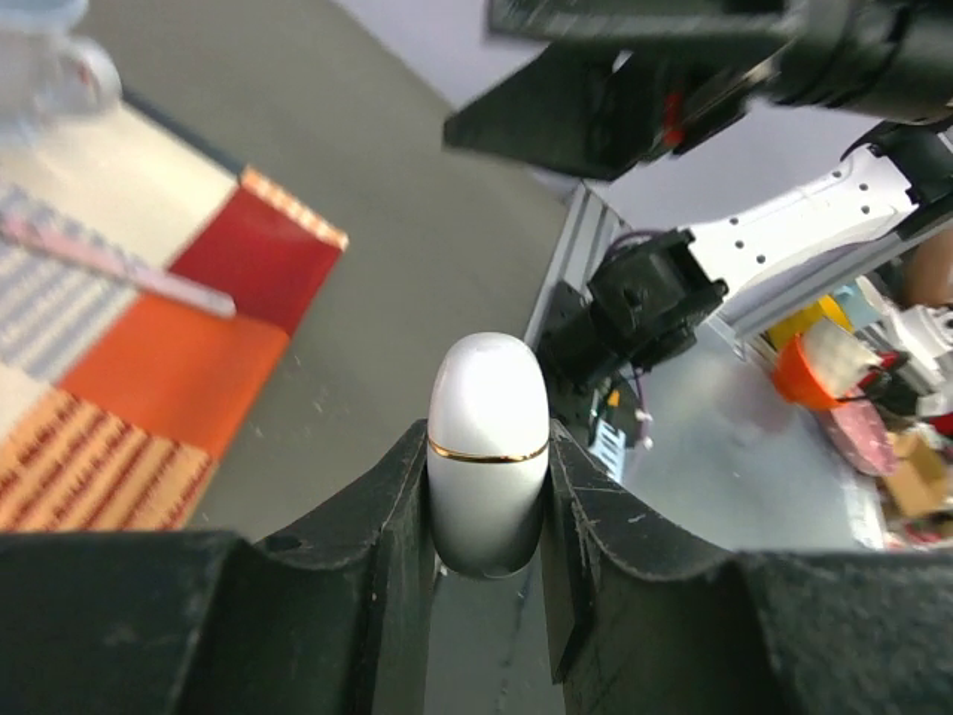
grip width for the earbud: 2.2 cm
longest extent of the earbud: 4.6 cm
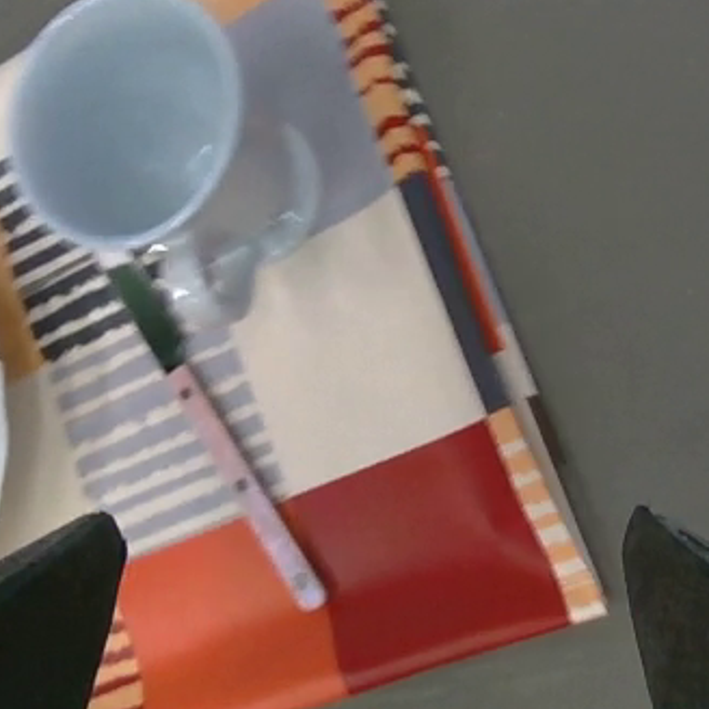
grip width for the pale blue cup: 7.6 cm
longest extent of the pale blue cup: 11.6 cm
